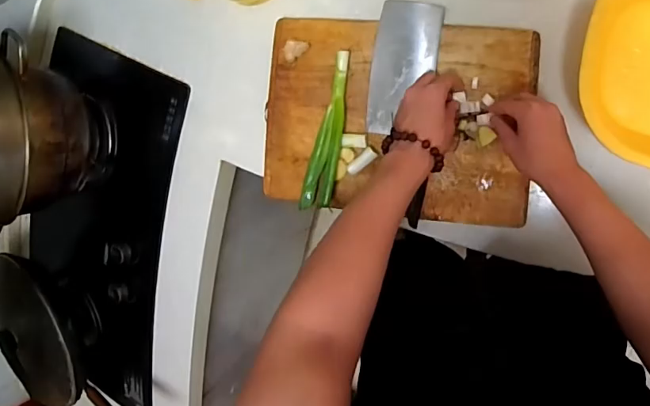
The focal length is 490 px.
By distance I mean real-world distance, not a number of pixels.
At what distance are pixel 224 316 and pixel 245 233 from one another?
0.20 meters

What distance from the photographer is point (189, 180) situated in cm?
86.2

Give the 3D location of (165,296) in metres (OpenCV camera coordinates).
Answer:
(-0.328, 0.193, 0.934)

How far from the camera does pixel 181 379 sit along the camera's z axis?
3.125ft

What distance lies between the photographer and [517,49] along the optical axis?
23.39 inches

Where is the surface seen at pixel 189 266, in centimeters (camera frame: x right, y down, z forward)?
(-25.9, 12.5, 89.3)

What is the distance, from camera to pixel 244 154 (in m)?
0.80

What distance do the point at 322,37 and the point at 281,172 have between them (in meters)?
0.21

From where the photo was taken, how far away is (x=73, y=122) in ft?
2.54

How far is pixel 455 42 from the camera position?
0.63 m

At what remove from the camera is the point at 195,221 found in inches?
34.22

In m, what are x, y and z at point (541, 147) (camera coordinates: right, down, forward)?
(0.240, -0.059, 0.503)

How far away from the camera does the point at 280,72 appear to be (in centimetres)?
72.3

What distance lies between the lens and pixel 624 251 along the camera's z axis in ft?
1.28
